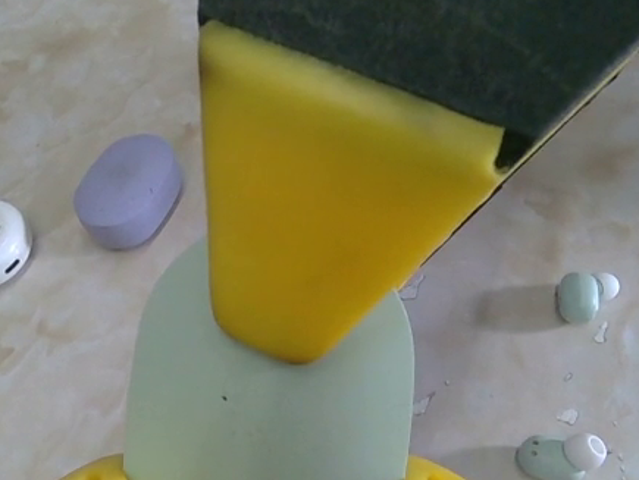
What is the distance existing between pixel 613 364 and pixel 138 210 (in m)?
0.21

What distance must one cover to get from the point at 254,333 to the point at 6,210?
0.810 feet

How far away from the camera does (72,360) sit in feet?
0.80

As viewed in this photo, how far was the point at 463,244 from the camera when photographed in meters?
0.27

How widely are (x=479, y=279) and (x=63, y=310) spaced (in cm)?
19.0

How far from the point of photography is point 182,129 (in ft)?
1.06

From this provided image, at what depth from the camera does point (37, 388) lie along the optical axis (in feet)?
0.78

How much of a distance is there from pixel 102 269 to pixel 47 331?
39mm

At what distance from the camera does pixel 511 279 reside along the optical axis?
0.26 metres

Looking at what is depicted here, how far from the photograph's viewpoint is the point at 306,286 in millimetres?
65

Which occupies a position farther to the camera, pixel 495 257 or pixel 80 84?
pixel 80 84

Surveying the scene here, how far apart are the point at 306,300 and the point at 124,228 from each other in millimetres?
214

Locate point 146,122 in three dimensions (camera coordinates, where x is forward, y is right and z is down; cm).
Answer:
(32.9, -10.0, -6.8)

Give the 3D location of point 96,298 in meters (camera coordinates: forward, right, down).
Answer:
(0.262, -0.105, 0.027)

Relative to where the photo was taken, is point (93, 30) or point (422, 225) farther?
point (93, 30)

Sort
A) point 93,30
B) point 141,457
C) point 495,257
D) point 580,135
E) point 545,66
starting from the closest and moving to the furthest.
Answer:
point 545,66
point 141,457
point 495,257
point 580,135
point 93,30

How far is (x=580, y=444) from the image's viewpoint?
19.9 cm

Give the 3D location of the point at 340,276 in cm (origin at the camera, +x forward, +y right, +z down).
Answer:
(6.3, 0.2, 0.4)

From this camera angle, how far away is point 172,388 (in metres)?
0.08

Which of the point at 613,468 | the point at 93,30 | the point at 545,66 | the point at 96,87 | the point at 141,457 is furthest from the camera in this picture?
the point at 93,30

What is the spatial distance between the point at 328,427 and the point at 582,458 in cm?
15.8

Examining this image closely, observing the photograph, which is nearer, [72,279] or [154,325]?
[154,325]

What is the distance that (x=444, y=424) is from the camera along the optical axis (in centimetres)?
22.4
